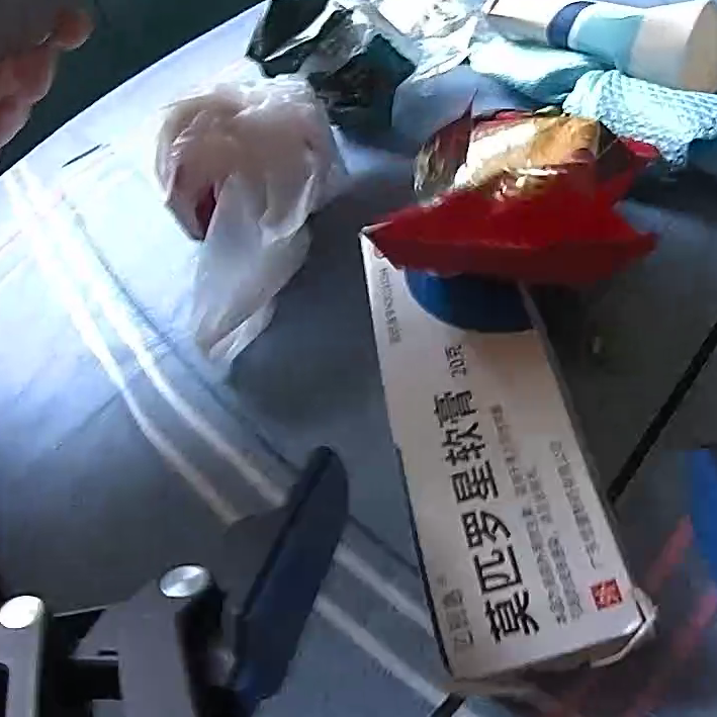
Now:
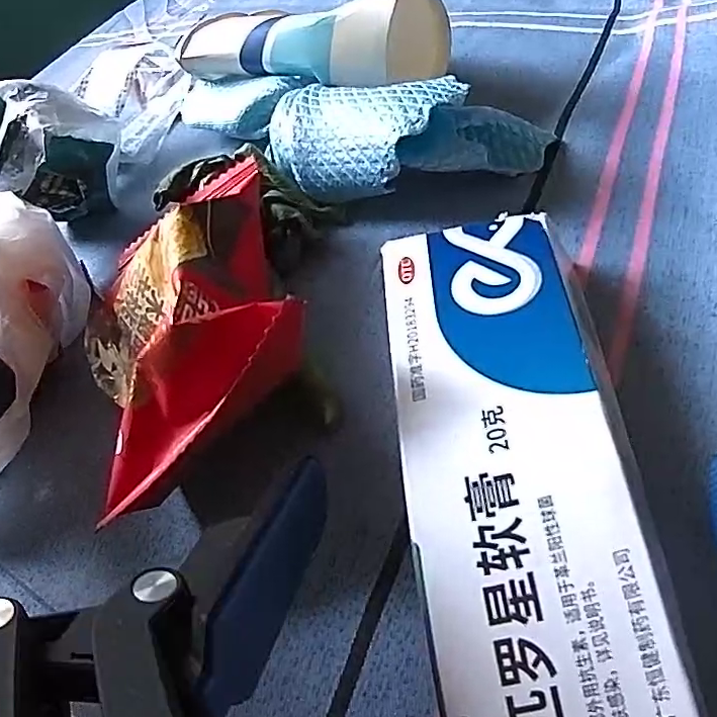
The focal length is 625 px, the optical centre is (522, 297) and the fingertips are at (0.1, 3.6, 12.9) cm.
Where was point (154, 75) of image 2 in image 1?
[436, 16]
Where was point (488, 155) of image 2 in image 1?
out of view
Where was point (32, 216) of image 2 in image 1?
[315, 102]
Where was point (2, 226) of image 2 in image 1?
[291, 96]
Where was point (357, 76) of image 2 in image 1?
[654, 73]
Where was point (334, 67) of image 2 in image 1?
[634, 60]
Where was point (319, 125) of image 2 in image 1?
[620, 108]
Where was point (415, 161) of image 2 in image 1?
[698, 161]
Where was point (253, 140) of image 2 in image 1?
[551, 103]
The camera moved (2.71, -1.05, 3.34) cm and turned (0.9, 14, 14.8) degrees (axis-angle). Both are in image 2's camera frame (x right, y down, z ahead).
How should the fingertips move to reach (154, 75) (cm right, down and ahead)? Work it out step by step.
In image 1: (436, 16)
Lens distortion: too large to triangulate
Depth by eye ≈ 23.4 cm
Right of the camera ≈ -16.7 cm
Down from the camera ≈ -10.0 cm
Offset = (right, down, depth) - fingertips = (-16.7, -10.0, 23.4) - (0.1, 3.6, 12.9) = (-16.8, -13.6, 10.5) cm
Between the fingers? no
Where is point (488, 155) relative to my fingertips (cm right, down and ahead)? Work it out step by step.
In image 1: out of view, so can't triangulate
Depth by eye ≈ 18.9 cm
Right of the camera = (x - centre x) * depth / focal length = (488 - 522) * 18.9 / 625 = -1.0 cm
Down from the camera = (y - centre y) * depth / focal length = (155 - 297) * 18.9 / 625 = -4.3 cm
Offset = (right, down, depth) - fingertips = (-1.0, -4.3, 18.9) - (0.1, 3.6, 12.9) = (-1.1, -7.9, 6.0) cm
Between the fingers? no
